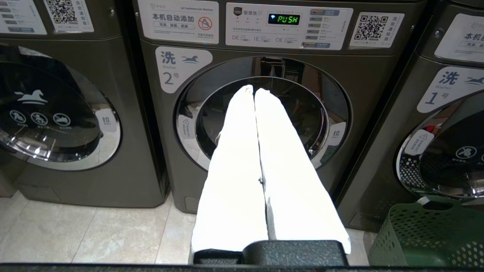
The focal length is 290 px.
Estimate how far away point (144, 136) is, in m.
1.016
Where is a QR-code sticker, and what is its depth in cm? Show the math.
Position in the image: (378, 25)
Opposite edges: (354, 29), (397, 30)
Apparent size = √((397 - 354)² + (30 - 29)²) = 43 px
Real size ≈ 10.2 cm
Depth = focal length × real size / apparent size = 290 × 10.2 / 43 = 68.8 cm
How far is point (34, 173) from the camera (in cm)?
117.7
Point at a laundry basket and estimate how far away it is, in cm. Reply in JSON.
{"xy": [436, 233], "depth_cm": 112.7}
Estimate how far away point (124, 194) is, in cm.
123.4
